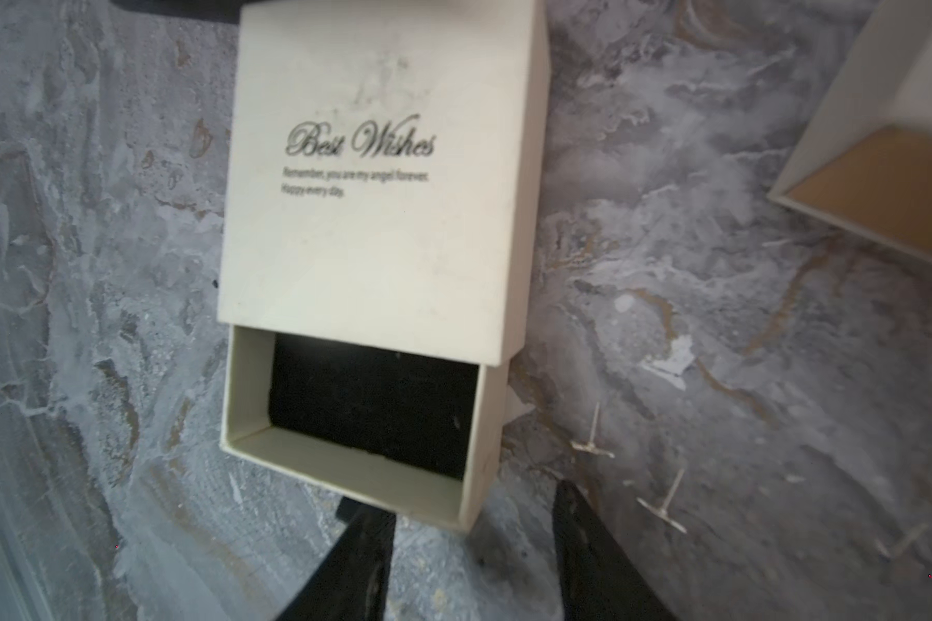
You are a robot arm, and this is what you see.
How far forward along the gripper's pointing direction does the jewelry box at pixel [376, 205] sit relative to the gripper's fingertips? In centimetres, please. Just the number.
2.7
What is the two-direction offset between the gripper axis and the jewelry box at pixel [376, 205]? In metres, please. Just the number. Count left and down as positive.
(0.026, -0.070)
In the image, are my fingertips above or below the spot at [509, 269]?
below
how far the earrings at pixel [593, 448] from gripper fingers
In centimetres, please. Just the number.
3.5
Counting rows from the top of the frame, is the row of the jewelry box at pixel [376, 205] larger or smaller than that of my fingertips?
smaller
